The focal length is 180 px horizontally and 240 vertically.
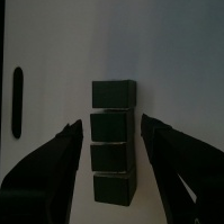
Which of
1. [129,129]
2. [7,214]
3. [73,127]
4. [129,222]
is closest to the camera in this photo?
[7,214]

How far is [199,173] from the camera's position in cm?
7.4

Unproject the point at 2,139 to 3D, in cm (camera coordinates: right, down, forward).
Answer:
(-16.3, 3.0, 25.5)

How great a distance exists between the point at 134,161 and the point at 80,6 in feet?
0.488

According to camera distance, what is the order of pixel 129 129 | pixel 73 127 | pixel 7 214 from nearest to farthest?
pixel 7 214 → pixel 73 127 → pixel 129 129

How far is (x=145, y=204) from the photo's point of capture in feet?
0.609

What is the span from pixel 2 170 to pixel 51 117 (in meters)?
0.112

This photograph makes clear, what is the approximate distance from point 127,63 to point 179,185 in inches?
4.31

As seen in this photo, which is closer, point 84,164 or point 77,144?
point 77,144

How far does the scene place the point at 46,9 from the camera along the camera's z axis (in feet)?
0.732

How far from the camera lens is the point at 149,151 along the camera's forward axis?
0.133m

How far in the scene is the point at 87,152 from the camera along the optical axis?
20.7 centimetres

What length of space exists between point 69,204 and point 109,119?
0.226 feet

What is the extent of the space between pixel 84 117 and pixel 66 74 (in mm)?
46

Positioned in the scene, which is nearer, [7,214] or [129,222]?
[7,214]

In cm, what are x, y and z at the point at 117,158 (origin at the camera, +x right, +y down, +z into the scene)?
(0.5, 3.1, 16.0)

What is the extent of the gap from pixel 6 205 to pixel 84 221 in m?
0.159

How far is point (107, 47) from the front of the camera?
197 mm

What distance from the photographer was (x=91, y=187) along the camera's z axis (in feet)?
0.676

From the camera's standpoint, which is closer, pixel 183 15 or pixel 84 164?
pixel 183 15

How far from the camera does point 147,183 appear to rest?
0.185 metres

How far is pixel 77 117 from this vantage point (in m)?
0.211

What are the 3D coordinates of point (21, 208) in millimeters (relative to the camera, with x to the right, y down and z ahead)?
(-36, 29, 69)
